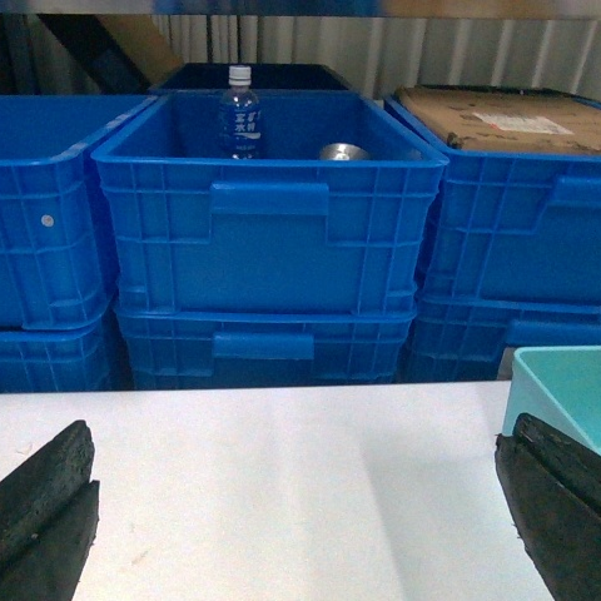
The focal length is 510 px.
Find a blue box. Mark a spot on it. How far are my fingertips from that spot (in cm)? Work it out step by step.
Where the fingertips would meet: at (301, 427), depth ~ 10.0 cm
Blue box: at (284, 232), depth ~ 47.0 cm
Ahead = object depth - fingertip depth = 47.0 - 10.0 = 37.0 cm
Right of the fingertips ~ 1.6 cm
Down from the fingertips ~ -9.8 cm
Straight-line distance = sqrt(ahead**2 + right**2 + down**2) = sqrt(37.0**2 + 1.6**2 + (-9.8)**2) = 38.3 cm
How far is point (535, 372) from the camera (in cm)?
39.7
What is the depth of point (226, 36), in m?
1.705
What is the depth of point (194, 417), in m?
0.467
